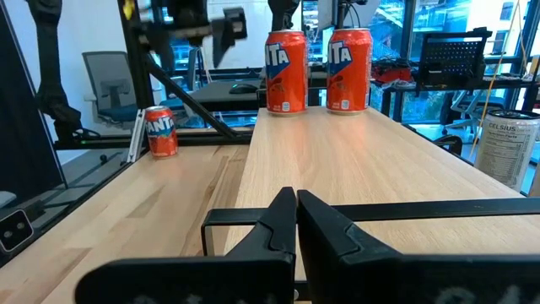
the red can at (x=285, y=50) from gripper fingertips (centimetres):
33
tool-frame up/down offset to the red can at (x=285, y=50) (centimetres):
up 6
